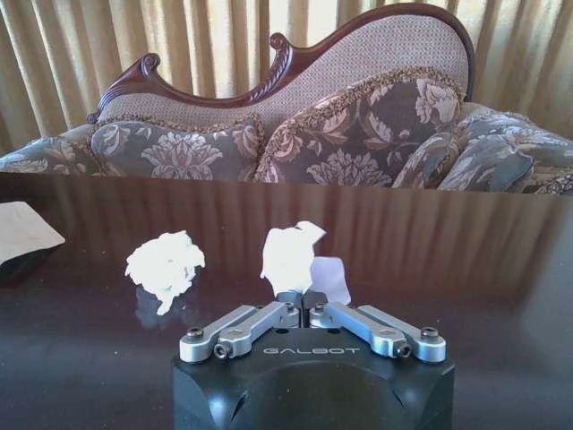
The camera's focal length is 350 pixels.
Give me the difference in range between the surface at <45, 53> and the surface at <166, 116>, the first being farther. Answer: 1.8 ft
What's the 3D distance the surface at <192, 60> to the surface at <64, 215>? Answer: 6.2 ft
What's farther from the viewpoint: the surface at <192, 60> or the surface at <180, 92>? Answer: the surface at <192, 60>
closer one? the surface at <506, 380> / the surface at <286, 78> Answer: the surface at <506, 380>
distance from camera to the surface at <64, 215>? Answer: 1.2 ft
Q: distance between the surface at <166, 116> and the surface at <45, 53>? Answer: 3.9 ft
